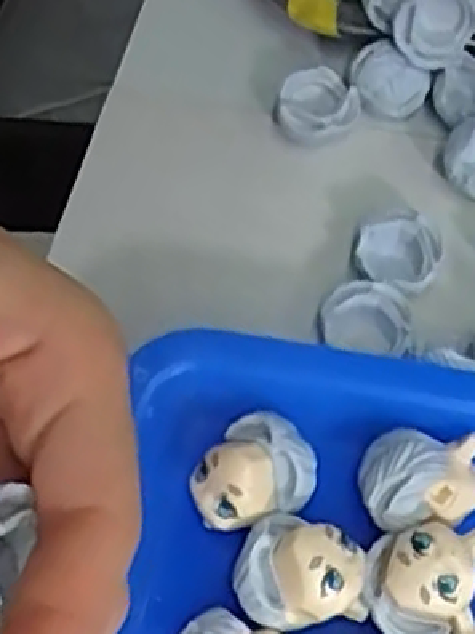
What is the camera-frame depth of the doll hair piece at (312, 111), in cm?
28.8
